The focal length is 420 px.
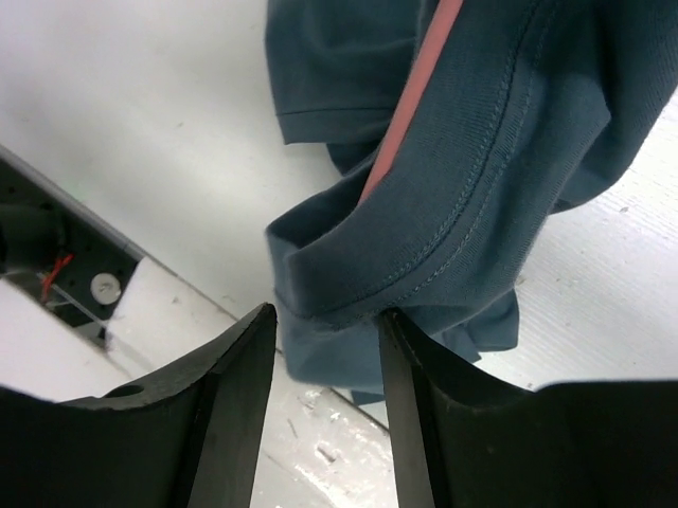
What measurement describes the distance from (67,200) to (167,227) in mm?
114

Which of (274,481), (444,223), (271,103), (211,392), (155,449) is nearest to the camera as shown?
(155,449)

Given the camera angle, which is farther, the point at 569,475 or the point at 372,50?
the point at 372,50

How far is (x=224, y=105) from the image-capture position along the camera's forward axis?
34.9 cm

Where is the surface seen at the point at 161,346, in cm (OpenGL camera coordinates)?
(-16.8, -8.4, -39.1)

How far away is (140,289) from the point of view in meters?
0.389

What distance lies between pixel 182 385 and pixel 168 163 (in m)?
0.332

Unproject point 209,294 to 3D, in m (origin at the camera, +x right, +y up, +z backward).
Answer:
(-0.118, -0.034, -0.373)

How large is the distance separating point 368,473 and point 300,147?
0.916 ft

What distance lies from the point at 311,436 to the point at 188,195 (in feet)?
0.778

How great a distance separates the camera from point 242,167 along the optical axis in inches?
13.84

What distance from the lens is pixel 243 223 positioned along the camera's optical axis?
35.7 cm

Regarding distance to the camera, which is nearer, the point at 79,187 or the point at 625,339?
the point at 625,339

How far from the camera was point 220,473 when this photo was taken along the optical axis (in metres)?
0.075

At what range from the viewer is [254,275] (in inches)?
14.17

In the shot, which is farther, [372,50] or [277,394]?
[277,394]

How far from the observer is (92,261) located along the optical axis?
0.395 meters

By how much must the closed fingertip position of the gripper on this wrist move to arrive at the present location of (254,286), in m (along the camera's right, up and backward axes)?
(-0.069, -0.006, -0.212)

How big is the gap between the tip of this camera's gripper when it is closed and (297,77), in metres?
0.224

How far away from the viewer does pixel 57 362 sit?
1.402 ft

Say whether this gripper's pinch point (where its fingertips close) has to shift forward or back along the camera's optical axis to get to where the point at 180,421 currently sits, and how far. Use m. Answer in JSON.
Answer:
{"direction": "back", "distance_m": 0.092}

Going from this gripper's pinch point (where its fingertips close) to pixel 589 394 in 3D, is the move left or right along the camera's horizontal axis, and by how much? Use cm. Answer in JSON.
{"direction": "right", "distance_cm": 2.5}

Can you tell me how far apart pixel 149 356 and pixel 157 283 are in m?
0.072

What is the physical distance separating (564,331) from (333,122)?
0.229m

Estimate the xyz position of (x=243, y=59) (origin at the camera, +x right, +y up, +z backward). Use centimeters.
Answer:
(-8.0, 16.1, -34.0)

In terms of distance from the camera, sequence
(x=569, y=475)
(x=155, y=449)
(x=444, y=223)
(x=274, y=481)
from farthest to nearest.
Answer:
(x=274, y=481), (x=444, y=223), (x=155, y=449), (x=569, y=475)

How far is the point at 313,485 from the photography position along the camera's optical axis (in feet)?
1.209
